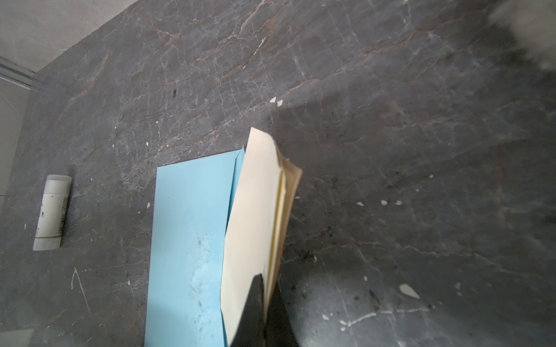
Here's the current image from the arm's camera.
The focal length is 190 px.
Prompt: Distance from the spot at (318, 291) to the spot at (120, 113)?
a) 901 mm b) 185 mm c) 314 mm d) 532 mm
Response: c

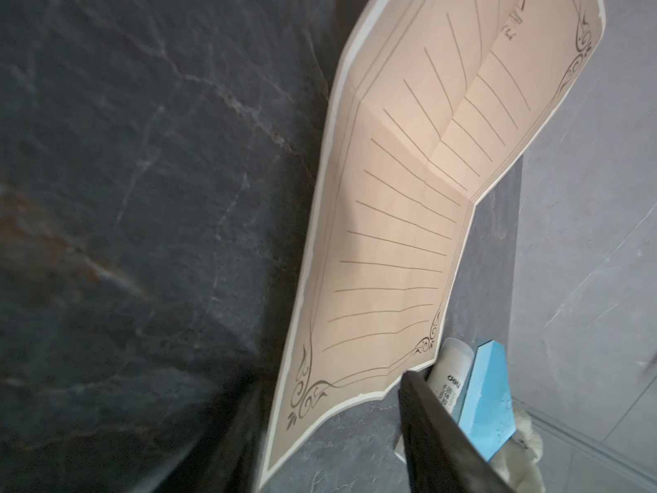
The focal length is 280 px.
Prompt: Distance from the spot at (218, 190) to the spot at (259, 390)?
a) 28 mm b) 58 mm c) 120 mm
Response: b

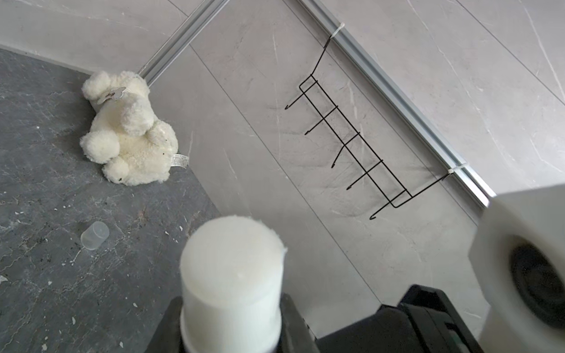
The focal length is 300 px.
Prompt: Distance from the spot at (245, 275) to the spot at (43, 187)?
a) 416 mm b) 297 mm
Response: a

